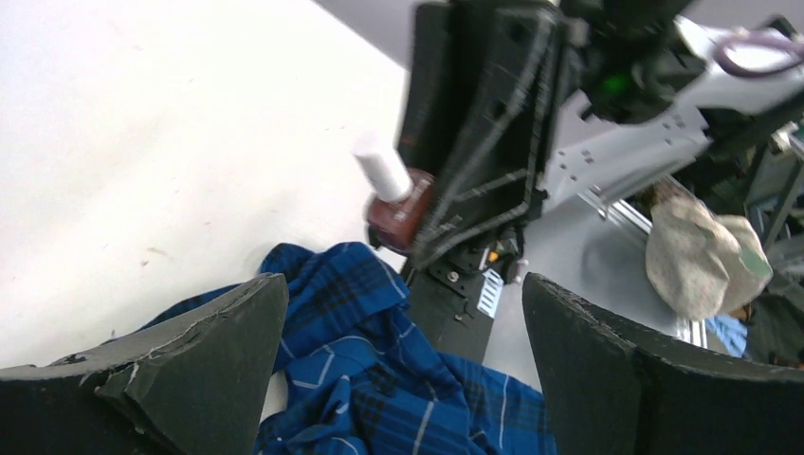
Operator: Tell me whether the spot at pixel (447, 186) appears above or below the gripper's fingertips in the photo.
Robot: Above.
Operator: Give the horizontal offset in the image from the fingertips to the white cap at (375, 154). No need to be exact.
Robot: Left by 0.01 m.
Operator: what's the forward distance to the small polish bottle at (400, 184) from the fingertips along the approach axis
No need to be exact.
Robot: About 0.05 m.
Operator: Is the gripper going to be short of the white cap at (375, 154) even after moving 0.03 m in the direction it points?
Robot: Yes.
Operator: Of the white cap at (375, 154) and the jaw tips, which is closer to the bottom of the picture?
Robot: The jaw tips.
